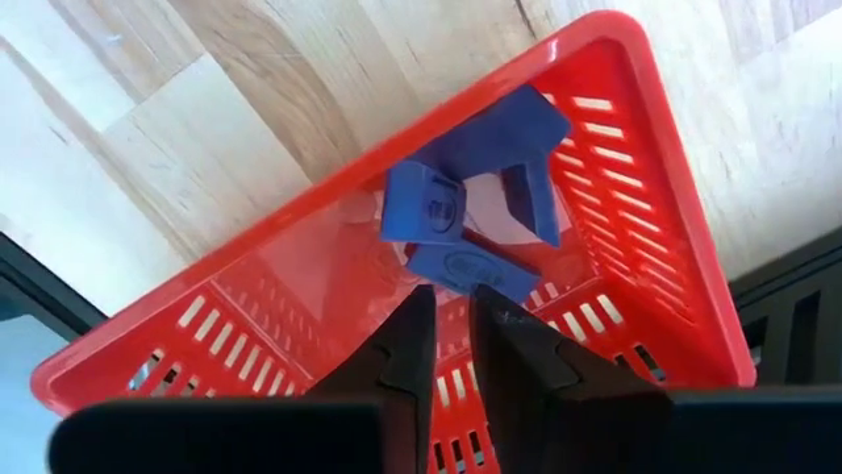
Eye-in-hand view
Which direction, up or down in its own view, must the hand go to point right at the red basket at (632, 250)?
Answer:
up
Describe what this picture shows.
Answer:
A dark gripper is over a red slotted plastic basket with several blue block-like objects inside, on a light wood-patterned surface.
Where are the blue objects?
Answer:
Inside the red basket
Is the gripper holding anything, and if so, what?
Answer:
No, it doesn't appear to be
